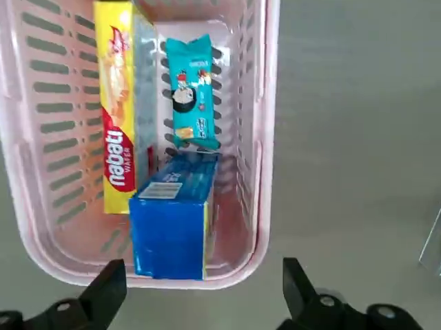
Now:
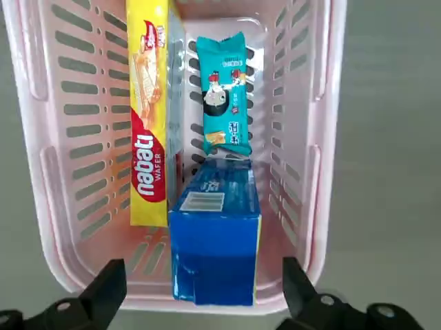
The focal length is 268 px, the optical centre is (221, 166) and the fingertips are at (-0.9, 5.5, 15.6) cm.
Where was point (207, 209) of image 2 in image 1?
[162, 196]
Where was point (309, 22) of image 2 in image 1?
[253, 31]
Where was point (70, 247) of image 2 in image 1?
[47, 233]
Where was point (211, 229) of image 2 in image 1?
[164, 214]
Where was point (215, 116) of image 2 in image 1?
[183, 113]
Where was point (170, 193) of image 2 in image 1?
[140, 183]
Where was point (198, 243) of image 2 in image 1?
[154, 227]
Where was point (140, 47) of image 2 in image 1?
[107, 51]
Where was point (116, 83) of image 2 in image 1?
[90, 82]
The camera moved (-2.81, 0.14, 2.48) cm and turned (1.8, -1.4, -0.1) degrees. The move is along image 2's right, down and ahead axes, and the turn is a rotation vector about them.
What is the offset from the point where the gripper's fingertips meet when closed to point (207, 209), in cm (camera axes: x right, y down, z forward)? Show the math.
Same point in image 1: (162, 196)
Lens distortion: small
With the camera's turn undone = (162, 196) rotated by (-1.8, 1.4, 0.1) degrees = (169, 204)
Disparity in x = 169 - 207 = -38 px
Pixels from centre = 169 - 221 = -52 px
Depth = (focal length × move right - pixels from centre × move ahead) / disparity = (268 × (-2.81) - (-52) × 2.48) / (-38) = (-753.08 - (-128.96)) / (-38) = -624.12 / (-38) = 16.4 cm
Right of the camera = (x - centre x) × depth / focal length = (207 - 221) × 16.4 / 268 = -0.9 cm
Down from the camera = (y - centre y) × depth / focal length = (209 - 166) × 16.4 / 268 = 2.6 cm
From the fingertips = (right, down, depth) - fingertips = (-0.9, 2.6, 16.4) - (-0.9, 5.5, 15.6) = (0.0, -2.9, 0.8) cm
Between the fingers? no
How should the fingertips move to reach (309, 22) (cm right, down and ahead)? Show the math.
Same point in image 1: (253, 31)
Lens distortion: small
With the camera's turn undone = (253, 31) rotated by (-1.8, 1.4, 0.1) degrees = (259, 41)
Disparity in x = 259 - 309 = -50 px
Pixels from centre = 259 - 221 = 38 px
Depth = (focal length × move right - pixels from centre × move ahead) / disparity = (268 × (-2.81) - 38 × 2.48) / (-50) = (-753.08 - 94.24) / (-50) = -847.32 / (-50) = 16.9 cm
Right of the camera = (x - centre x) × depth / focal length = (309 - 221) × 16.9 / 268 = 5.5 cm
Down from the camera = (y - centre y) × depth / focal length = (22 - 166) × 16.9 / 268 = -9.1 cm
From the fingertips = (right, down, depth) - fingertips = (5.5, -9.1, 16.9) - (-0.9, 5.5, 15.6) = (6.4, -14.6, 1.3) cm
Between the fingers? no
